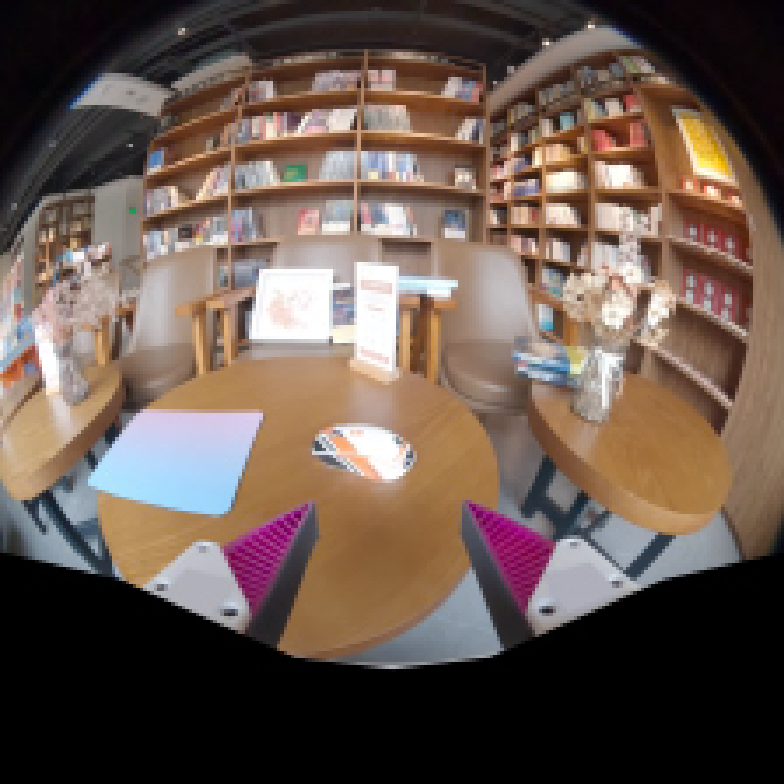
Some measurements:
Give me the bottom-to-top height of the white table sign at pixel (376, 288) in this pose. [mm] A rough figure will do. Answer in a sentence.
The white table sign at pixel (376, 288) stands 194 mm high.
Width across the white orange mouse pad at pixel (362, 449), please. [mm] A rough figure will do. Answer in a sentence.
The true width of the white orange mouse pad at pixel (362, 449) is 60 mm.
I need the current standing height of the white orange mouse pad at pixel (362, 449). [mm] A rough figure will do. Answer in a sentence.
The white orange mouse pad at pixel (362, 449) rises 30 mm from the work surface.
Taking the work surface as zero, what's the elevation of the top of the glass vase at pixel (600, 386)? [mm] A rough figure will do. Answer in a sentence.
The top of the glass vase at pixel (600, 386) is 143 mm above the work surface.
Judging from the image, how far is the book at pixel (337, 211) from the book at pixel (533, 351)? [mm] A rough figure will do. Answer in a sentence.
The straight-line distance between the book at pixel (337, 211) and the book at pixel (533, 351) is 1626 mm.
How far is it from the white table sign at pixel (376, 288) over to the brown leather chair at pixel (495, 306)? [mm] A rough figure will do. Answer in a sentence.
Measured in 3D, the distance from the white table sign at pixel (376, 288) to the brown leather chair at pixel (495, 306) is 790 mm.
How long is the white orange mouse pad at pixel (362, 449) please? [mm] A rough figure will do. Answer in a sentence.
The actual length of the white orange mouse pad at pixel (362, 449) is close to 118 mm.
